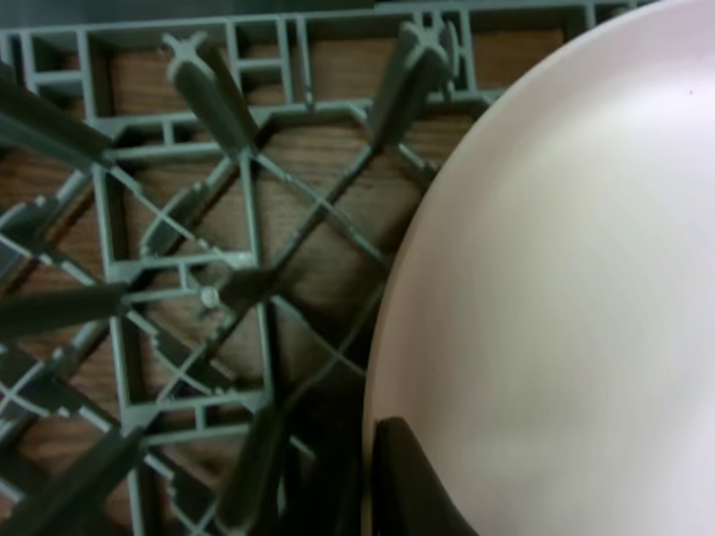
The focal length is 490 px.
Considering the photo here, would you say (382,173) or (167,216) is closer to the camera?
(167,216)

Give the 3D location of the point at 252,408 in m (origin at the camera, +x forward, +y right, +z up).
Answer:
(0.181, -0.039, -0.052)

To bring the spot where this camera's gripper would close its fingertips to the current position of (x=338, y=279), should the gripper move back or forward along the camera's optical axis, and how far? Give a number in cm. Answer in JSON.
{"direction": "forward", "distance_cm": 9.6}

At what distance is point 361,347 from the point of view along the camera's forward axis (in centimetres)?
19.1

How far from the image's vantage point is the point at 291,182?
0.185 m

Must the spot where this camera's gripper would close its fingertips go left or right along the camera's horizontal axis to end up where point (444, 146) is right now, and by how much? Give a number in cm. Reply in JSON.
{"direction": "right", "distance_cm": 3.3}

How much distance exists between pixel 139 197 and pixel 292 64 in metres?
0.077

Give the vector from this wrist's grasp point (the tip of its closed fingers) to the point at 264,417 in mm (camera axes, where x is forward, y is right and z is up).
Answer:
(77, -35, -18)

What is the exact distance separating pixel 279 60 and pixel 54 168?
9.4 centimetres

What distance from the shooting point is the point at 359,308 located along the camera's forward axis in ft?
0.629

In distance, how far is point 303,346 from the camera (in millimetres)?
191

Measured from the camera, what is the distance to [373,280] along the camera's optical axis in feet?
0.633

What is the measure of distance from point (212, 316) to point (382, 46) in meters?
0.125

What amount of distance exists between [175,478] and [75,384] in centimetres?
5.1

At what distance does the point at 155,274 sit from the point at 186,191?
3.5 cm

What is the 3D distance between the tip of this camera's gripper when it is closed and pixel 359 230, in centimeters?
10.8

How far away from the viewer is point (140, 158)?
175mm

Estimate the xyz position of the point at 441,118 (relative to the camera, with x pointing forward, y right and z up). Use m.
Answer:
(0.194, 0.034, 0.060)

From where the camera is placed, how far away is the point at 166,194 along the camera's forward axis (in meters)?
0.182

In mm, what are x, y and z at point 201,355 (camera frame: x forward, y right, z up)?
(182, -58, -33)

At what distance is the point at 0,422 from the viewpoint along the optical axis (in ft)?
0.547

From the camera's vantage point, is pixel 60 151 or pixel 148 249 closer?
pixel 60 151

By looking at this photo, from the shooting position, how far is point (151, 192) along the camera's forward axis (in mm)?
181

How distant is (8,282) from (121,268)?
0.045 metres
